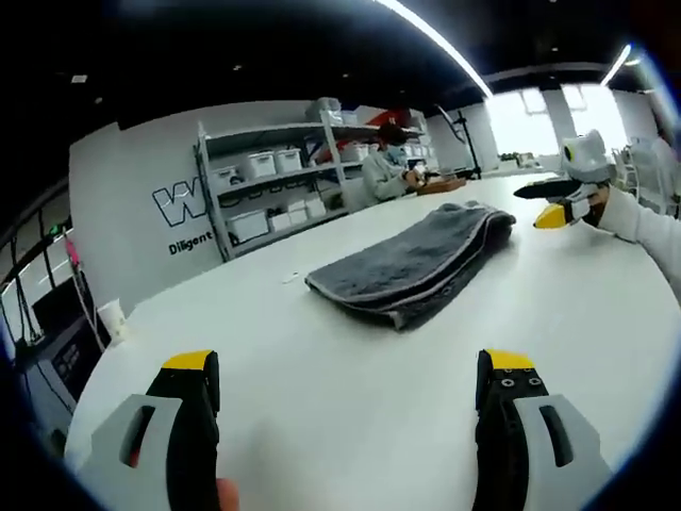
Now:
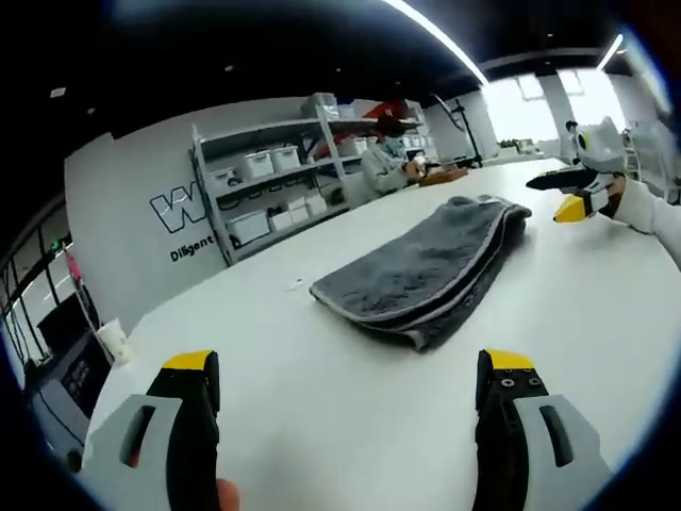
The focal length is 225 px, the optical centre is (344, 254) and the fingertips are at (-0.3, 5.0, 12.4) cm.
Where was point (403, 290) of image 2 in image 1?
[388, 279]
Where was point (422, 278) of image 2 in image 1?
[406, 270]
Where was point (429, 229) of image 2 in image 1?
[418, 231]
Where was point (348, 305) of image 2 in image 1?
[338, 290]
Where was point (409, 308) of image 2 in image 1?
[390, 291]
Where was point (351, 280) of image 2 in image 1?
[344, 271]
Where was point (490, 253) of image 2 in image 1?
[470, 252]
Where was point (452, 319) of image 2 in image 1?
[431, 305]
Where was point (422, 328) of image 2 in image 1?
[402, 309]
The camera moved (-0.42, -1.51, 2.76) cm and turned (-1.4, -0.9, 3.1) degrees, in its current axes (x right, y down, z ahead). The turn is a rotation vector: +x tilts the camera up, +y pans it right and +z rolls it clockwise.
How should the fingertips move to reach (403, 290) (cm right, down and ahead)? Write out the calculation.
Match in image 1: (388, 279)
Lens distortion: small
Without the rotation = (388, 279) rotated by (1.4, 0.9, -3.1) degrees = (393, 271)
Shift in y = 271 - 290 = -19 px
Pixels from centre = 271 - 254 = 17 px
Depth = (focal length × move down - pixels from centre × move ahead) / shift = (225 × (-1.51) - 17 × 2.76) / (-19) = (-339.75 - 46.92) / (-19) = -386.67 / (-19) = 20.4 cm
Right of the camera ≈ 5.6 cm
Down from the camera ≈ 3.3 cm
Offset = (right, down, depth) - fingertips = (5.6, 3.3, 20.4) - (-0.3, 5.0, 12.4) = (5.9, -1.7, 8.0) cm
If I closed now, would that point be between the fingertips? no
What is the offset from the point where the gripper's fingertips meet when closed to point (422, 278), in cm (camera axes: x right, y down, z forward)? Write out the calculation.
Match in image 1: (406, 270)
Lens distortion: small
Without the rotation = (406, 270) rotated by (1.4, 0.9, -3.1) degrees = (410, 261)
Shift in y = 261 - 278 = -17 px
Pixels from centre = 261 - 254 = 7 px
Depth = (focal length × move down - pixels from centre × move ahead) / shift = (225 × (-1.51) - 7 × 2.76) / (-17) = (-339.75 - 19.32) / (-17) = -359.07 / (-17) = 21.1 cm
Right of the camera ≈ 7.7 cm
Down from the camera ≈ 2.3 cm
Offset = (right, down, depth) - fingertips = (7.7, 2.3, 21.1) - (-0.3, 5.0, 12.4) = (8.0, -2.7, 8.7) cm
If I closed now, would that point be between the fingertips? no
